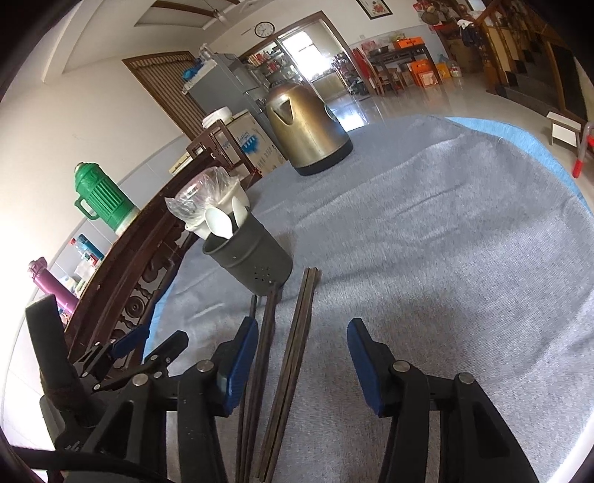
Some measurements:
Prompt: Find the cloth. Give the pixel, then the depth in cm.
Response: column 446, row 261, 19 centimetres

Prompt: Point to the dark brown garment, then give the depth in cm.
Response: I'd need a view that shows the dark brown garment, and this one doesn't.

